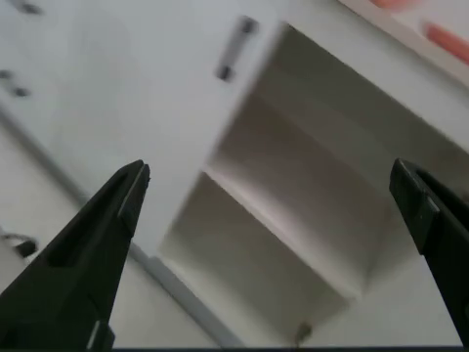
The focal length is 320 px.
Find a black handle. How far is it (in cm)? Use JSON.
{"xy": [246, 25], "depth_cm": 48.9}
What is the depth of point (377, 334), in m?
0.441
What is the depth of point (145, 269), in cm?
83.0
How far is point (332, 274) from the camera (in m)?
0.560
